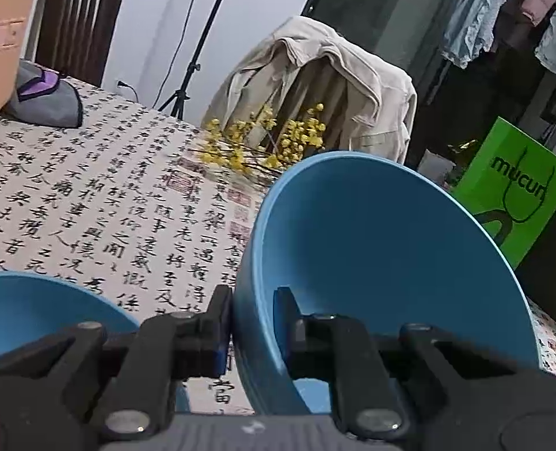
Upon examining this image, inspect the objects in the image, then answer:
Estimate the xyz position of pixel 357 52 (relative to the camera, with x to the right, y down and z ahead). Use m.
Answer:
(0.264, -0.554, 1.299)

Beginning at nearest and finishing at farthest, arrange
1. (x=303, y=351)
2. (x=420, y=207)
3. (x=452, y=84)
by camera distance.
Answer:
(x=303, y=351)
(x=420, y=207)
(x=452, y=84)

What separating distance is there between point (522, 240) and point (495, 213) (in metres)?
0.083

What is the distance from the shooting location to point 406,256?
213 millimetres

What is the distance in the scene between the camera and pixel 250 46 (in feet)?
5.917

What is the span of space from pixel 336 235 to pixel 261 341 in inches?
4.16

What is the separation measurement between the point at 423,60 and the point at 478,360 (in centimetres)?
226.0

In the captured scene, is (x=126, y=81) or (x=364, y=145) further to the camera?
(x=126, y=81)

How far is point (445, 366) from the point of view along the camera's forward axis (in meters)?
0.077

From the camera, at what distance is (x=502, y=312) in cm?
18.8

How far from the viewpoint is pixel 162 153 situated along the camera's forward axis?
2.037ft

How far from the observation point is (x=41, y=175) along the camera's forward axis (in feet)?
1.443

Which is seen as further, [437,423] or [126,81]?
[126,81]

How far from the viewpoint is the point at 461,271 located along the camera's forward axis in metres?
0.204

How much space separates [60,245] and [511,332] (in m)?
0.371

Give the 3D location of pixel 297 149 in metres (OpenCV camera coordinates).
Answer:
(0.032, -0.119, 0.671)

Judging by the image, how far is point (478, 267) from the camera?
0.200 meters

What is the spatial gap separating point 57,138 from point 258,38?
1.486 m

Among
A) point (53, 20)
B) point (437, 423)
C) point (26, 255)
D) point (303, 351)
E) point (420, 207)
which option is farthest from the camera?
point (53, 20)

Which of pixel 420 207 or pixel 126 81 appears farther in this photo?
pixel 126 81

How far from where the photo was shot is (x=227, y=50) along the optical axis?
1775 millimetres

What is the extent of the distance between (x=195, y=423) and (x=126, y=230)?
40.4 cm

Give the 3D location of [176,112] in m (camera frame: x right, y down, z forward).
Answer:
(-0.454, -0.504, 1.847)
